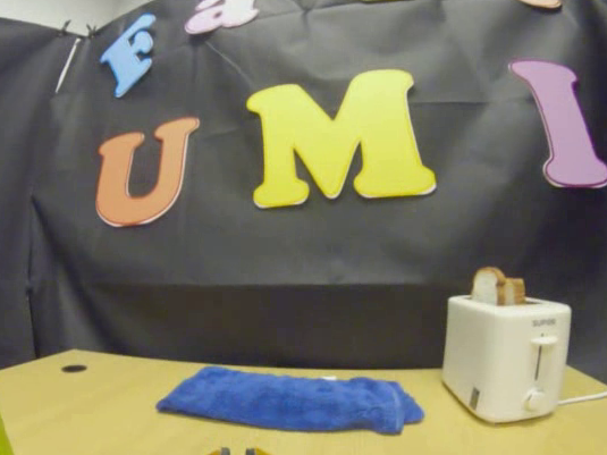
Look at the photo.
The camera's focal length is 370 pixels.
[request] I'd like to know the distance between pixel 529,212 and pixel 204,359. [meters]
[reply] Roughly 0.727m.
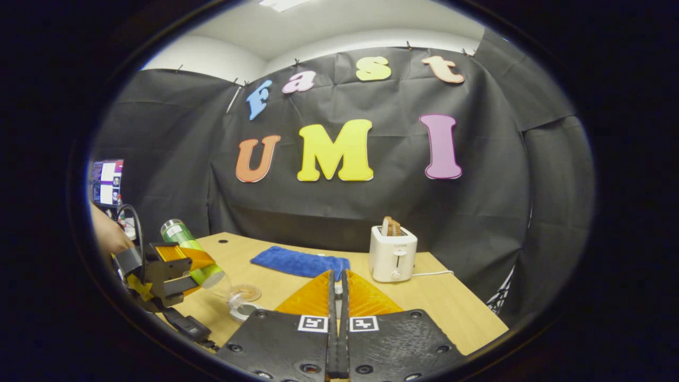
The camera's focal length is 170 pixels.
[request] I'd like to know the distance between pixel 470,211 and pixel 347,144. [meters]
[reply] Roughly 0.595m.
